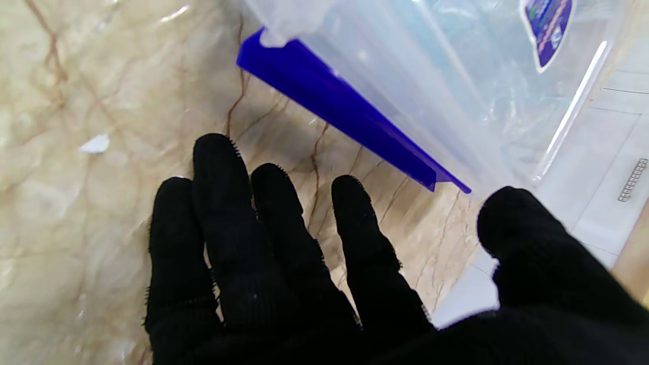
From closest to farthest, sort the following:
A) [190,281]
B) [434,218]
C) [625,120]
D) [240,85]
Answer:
1. [190,281]
2. [240,85]
3. [434,218]
4. [625,120]

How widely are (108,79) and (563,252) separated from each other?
143 millimetres

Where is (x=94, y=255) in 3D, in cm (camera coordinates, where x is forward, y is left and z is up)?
(11.0, 9.2, -3.0)

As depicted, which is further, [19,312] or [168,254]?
[19,312]

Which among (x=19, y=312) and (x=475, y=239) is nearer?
(x=19, y=312)

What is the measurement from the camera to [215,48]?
0.110 meters

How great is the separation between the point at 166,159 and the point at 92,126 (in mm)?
26

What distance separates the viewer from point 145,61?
99mm

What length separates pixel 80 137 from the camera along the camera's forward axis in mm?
95

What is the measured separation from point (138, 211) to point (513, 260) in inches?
5.21

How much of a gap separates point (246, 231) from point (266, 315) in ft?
0.067

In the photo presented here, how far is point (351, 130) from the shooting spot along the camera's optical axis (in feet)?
0.515

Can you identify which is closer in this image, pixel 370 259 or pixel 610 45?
pixel 370 259

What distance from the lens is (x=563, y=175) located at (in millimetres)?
400

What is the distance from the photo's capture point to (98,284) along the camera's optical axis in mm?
114

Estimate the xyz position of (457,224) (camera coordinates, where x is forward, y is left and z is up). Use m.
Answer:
(0.297, -0.143, -0.046)

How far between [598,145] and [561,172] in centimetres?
7.1

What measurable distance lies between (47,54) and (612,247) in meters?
0.500

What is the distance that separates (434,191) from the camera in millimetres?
246

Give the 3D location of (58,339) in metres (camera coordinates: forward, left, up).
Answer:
(0.112, 0.109, -0.065)

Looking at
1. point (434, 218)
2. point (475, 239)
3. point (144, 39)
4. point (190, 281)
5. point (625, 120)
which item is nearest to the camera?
point (190, 281)

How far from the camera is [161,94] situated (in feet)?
0.344

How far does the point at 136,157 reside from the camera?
0.107 m
